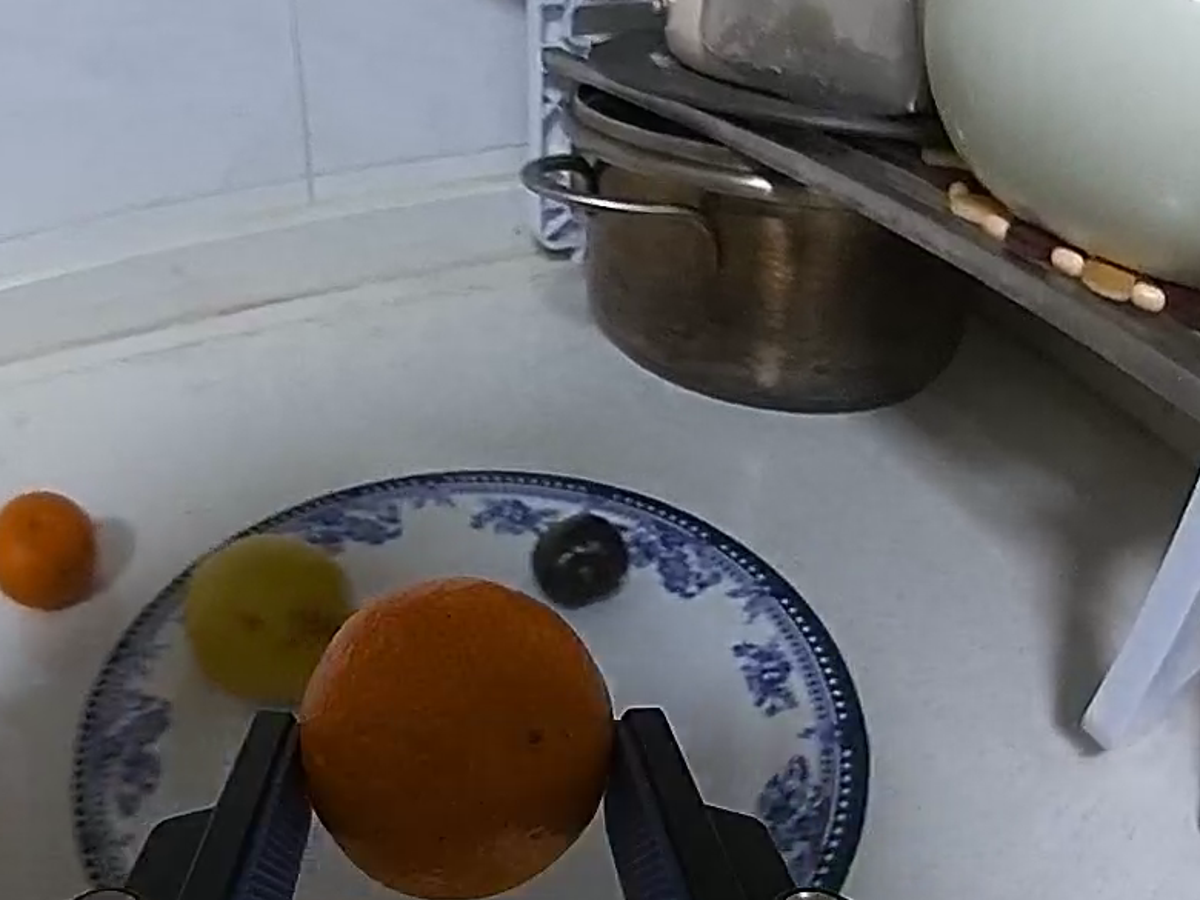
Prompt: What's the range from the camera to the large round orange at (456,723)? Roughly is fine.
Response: around 10 cm

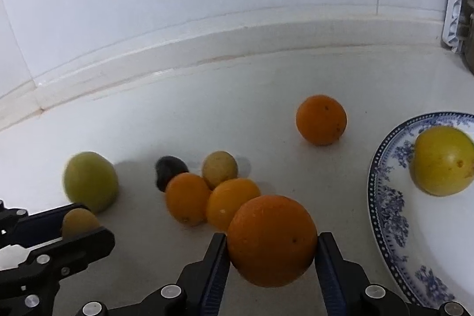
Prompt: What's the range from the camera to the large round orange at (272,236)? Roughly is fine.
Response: around 10 cm

